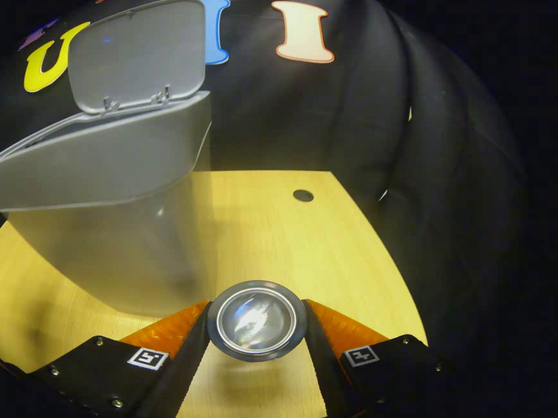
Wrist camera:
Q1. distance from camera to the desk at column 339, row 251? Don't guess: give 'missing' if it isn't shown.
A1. 14.0 in

